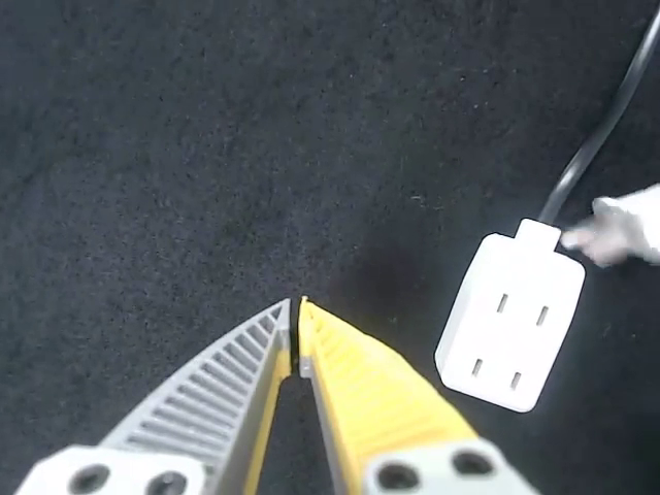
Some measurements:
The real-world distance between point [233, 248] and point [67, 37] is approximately 8.4cm.
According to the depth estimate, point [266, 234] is 15.4cm from the camera.
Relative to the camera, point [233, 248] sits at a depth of 15.5cm.
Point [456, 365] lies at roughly 13.9cm from the camera.
